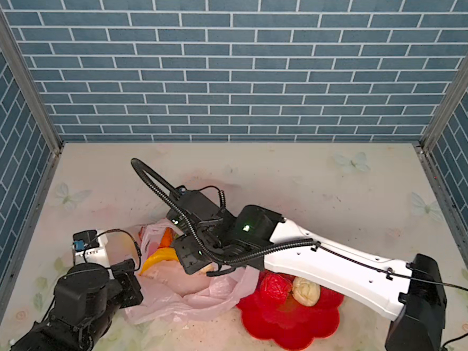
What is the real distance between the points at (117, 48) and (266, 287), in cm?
70.6
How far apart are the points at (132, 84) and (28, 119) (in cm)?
32.0
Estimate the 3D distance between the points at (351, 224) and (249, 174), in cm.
31.9
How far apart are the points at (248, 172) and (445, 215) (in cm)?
56.4
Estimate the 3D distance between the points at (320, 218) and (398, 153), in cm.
37.7
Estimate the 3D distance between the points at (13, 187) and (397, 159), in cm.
112.2
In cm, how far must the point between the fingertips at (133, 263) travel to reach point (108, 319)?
16.0
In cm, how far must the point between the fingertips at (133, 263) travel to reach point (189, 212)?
25.0
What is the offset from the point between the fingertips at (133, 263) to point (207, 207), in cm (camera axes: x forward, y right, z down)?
-16.5, 15.0, -11.8
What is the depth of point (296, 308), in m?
0.892
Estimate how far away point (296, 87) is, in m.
1.109
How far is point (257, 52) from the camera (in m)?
1.020
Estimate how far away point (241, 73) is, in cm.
107.4
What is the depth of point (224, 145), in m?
1.248
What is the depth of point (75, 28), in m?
0.975
